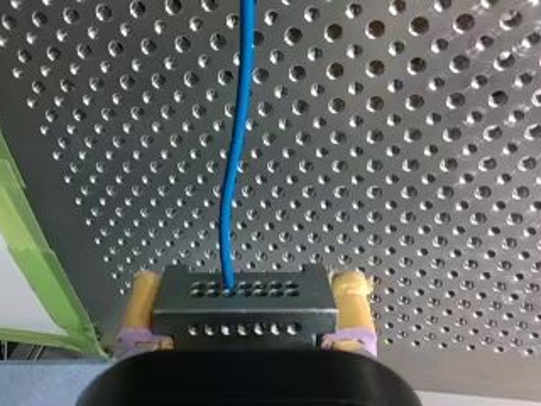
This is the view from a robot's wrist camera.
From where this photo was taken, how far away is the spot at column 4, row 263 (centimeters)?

43.6 centimeters

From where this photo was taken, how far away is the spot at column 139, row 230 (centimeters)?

37.7 centimeters

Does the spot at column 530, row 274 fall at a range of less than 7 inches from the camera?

No

